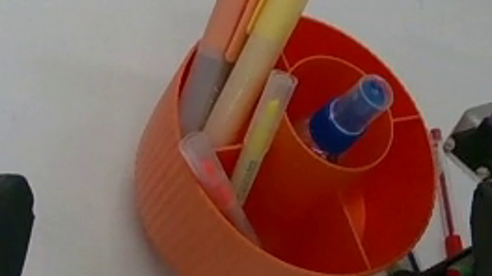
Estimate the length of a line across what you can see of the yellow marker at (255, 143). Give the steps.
Actual span: about 6.1 cm
Opposite edges: (235, 193), (285, 73)
Span in pixels = sqrt((285 - 235)^2 + (193 - 73)^2) = 130 px
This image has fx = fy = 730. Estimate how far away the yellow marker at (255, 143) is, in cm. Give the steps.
Depth = focal length * actual span / span in pixels = 730 * 6.1 / 130 = 34.3 cm
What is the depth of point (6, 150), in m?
0.387
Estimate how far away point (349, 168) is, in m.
0.329
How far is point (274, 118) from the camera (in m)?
0.324
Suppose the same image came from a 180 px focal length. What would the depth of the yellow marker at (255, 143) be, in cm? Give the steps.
Depth = focal length * actual span / span in pixels = 180 * 6.1 / 130 = 8.4 cm
